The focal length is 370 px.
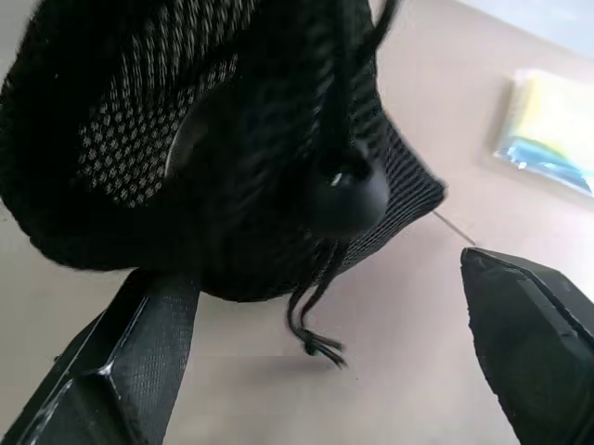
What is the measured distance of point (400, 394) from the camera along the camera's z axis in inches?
4.80

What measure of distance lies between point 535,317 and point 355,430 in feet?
0.239

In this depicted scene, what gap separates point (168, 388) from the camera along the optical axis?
0.072 meters

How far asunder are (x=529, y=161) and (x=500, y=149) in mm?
18

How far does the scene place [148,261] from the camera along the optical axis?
0.072 metres

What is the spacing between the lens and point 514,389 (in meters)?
0.071

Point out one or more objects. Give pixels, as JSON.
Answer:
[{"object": "round black stopper", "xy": [354, 199]}, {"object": "thin black cord", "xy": [319, 288]}]

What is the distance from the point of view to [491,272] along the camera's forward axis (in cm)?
8.4

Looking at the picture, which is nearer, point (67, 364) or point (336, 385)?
point (67, 364)

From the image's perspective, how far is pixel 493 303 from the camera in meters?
0.082

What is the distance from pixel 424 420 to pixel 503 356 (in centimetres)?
5.4

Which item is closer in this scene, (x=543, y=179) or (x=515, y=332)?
(x=515, y=332)

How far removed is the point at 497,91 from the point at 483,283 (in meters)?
0.253

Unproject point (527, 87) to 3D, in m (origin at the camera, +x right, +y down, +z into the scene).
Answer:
(0.184, -0.107, 0.282)

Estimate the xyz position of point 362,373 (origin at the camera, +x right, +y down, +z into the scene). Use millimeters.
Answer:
(24, 52, 125)

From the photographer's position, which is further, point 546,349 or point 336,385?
point 336,385

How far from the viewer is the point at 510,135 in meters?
0.244

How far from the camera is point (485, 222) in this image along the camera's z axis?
0.609 feet
